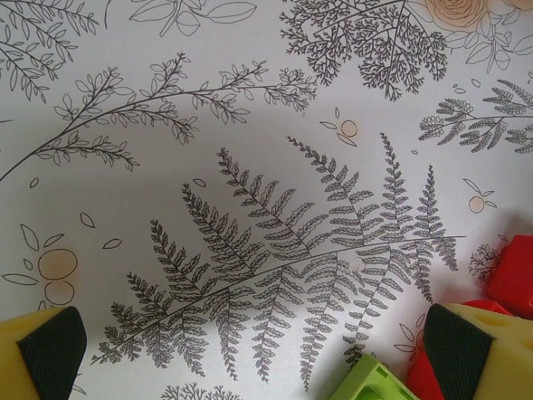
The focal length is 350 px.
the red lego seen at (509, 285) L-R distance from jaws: right 4 inches
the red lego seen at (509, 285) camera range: 6 inches
